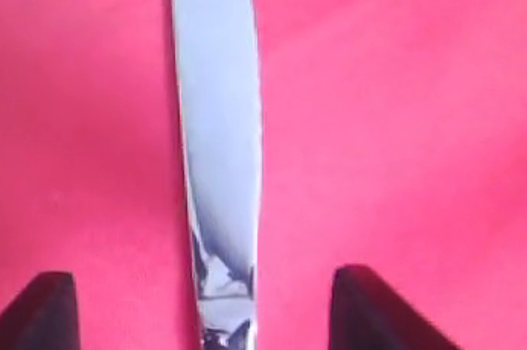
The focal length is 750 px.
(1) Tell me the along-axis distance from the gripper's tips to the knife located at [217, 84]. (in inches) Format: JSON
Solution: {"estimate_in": 1.9}
